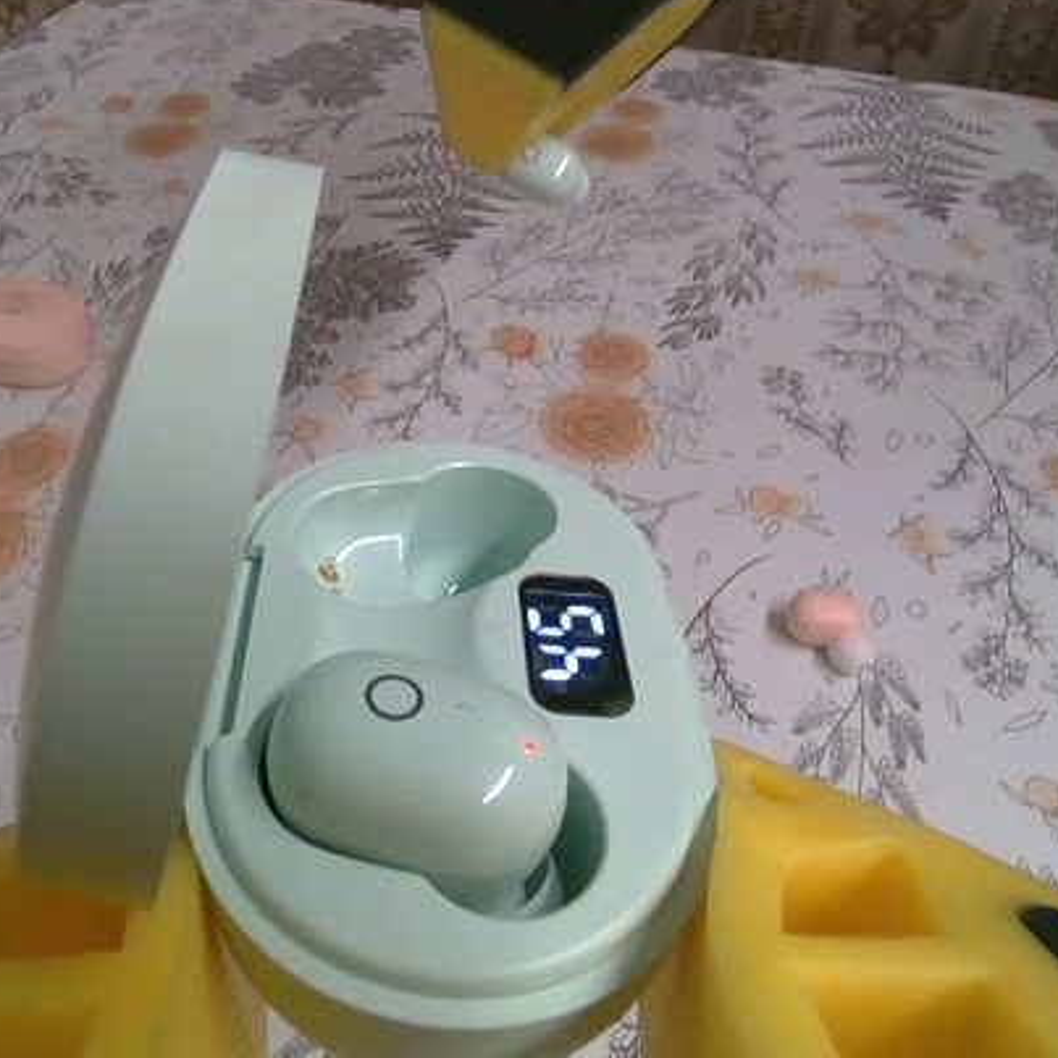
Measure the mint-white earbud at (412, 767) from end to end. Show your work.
True span ≈ 2.1 cm
Edge pixels: (276, 710), (557, 828)
Span in the image = √((557 − 276)² + (828 − 710)²) = 305 px
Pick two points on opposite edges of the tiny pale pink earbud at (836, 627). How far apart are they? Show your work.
True span ≈ 2.6 cm
Edge pixels: (793, 597), (873, 652)
Span in the image = √((873 − 793)² + (652 − 597)²) = 97 px
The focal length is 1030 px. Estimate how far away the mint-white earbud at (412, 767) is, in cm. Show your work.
Depth = focal length × true span ÷ span in the image = 1030 × 2.1 ÷ 305 = 7.1 cm
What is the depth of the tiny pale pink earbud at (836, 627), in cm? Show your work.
Depth = focal length × true span ÷ span in the image = 1030 × 2.6 ÷ 97 = 27.6 cm
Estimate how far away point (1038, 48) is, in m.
0.594
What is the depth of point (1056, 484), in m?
0.343
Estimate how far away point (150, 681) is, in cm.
5.5
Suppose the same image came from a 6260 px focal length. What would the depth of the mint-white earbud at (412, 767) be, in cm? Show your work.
Depth = focal length × true span ÷ span in the image = 6260 × 2.1 ÷ 305 = 43.1 cm
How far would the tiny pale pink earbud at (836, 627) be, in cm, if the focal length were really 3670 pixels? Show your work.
Depth = focal length × true span ÷ span in the image = 3670 × 2.6 ÷ 97 = 98.4 cm
